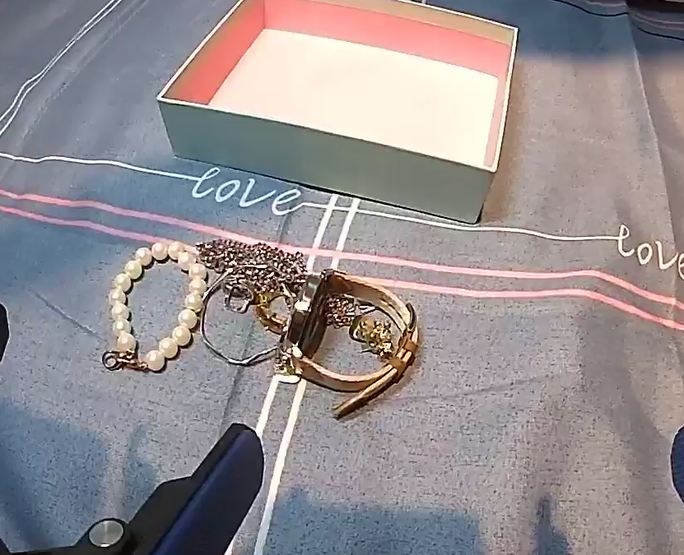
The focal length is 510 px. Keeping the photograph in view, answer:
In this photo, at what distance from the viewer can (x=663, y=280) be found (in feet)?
0.834

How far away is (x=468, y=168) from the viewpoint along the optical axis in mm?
251

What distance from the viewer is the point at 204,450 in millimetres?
214

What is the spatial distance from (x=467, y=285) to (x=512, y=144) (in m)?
0.118

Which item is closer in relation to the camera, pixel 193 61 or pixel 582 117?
pixel 193 61

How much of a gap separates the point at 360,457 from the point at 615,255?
184 millimetres

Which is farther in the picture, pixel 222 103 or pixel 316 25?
pixel 316 25

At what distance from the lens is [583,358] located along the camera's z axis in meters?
0.230

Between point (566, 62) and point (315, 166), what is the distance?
239mm

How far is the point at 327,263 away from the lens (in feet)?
0.914

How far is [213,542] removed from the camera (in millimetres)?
84

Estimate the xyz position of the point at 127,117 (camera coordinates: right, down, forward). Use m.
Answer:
(-0.160, -0.112, 0.331)

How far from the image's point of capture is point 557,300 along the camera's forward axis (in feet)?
0.817

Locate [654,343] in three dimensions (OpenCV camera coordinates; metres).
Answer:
(0.168, 0.037, 0.235)

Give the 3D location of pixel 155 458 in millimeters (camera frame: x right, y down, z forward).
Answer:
(-89, 80, 211)

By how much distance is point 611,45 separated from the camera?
37.0 centimetres

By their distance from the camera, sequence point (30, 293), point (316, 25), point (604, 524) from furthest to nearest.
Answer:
point (316, 25) > point (30, 293) > point (604, 524)

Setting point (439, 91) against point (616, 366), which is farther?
point (439, 91)

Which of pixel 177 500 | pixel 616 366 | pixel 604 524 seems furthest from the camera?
pixel 616 366

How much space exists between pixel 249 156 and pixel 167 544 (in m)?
0.251

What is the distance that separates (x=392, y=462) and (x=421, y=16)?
0.977 ft

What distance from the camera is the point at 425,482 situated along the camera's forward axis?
8.14 inches

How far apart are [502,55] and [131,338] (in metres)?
0.310
